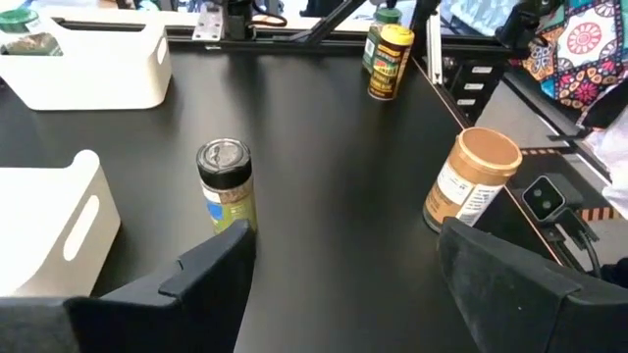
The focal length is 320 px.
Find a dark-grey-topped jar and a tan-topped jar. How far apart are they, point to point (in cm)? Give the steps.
Dark-grey-topped jar: at (226, 181), depth ≈ 25.7 cm
Tan-topped jar: at (472, 176), depth ≈ 29.3 cm
Gap across the image ≈ 21.8 cm
Depth gap = 29.3 - 25.7 = 3.6 cm
Total distance = sqrt(gap across the image^2 + depth gap^2) = sqrt(21.8^2 + 3.6^2) = 22.1 cm
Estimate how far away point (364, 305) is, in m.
0.295
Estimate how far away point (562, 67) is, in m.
2.045
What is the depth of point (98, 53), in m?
0.493
